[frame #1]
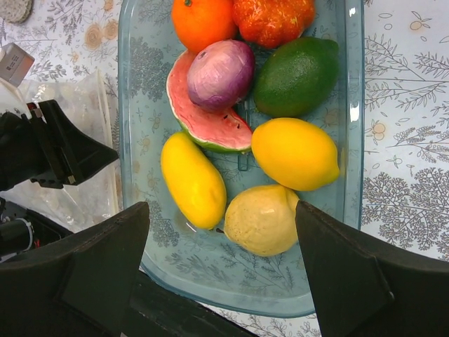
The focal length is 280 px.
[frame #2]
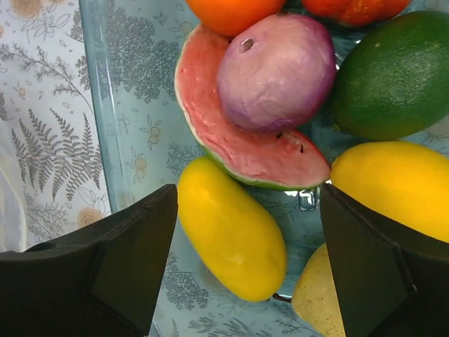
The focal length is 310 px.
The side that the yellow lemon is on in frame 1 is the right.
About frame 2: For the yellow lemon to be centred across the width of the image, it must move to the left.
